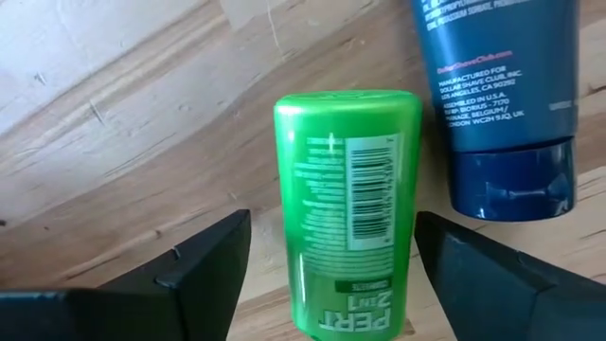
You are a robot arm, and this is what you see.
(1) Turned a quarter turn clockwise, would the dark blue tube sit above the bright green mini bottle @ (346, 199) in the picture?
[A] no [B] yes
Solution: A
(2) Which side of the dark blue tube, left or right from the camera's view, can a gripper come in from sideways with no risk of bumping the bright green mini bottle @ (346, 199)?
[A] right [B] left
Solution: A
